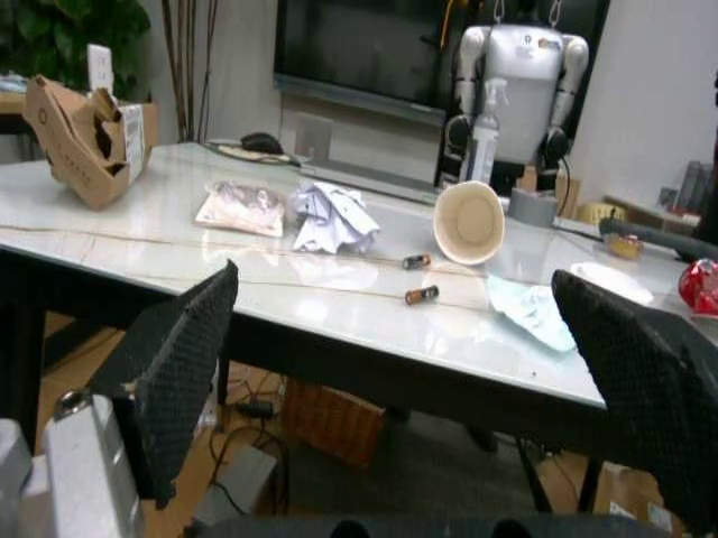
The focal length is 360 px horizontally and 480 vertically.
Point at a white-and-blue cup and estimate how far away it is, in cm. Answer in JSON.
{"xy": [470, 222], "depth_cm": 48.6}
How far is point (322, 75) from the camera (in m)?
2.380
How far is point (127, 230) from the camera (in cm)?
37.2
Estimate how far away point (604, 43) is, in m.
2.225
